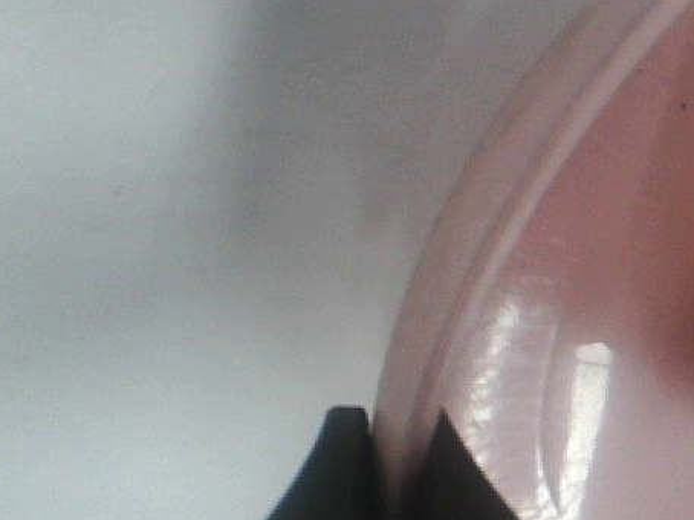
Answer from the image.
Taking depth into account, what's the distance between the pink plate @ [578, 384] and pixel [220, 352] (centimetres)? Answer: about 6.8 cm
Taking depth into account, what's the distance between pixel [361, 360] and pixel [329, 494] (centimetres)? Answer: about 7.4 cm
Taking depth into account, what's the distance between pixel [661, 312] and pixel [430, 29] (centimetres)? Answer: about 6.6 cm
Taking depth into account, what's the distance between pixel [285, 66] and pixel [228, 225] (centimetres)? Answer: about 3.1 cm
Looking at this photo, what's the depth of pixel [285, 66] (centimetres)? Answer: about 13.6 cm
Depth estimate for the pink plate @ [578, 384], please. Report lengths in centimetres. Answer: about 12.7 cm
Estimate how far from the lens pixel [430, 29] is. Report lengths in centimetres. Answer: about 14.3 cm
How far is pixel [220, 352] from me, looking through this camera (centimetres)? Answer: about 15.1 cm
